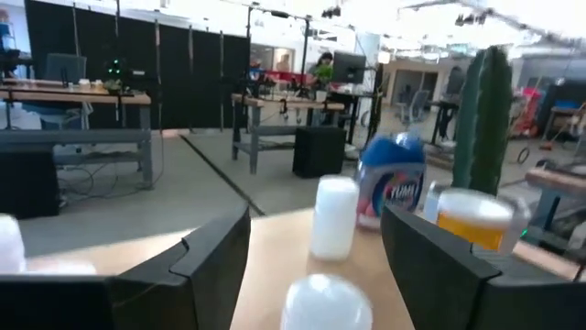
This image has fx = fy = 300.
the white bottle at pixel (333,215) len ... 6.8 centimeters
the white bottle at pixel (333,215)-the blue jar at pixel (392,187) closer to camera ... The white bottle
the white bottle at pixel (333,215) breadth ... 3.3 centimeters
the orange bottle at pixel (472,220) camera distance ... 19.3 centimeters
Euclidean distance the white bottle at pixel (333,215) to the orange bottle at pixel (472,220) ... 9.3 centimeters
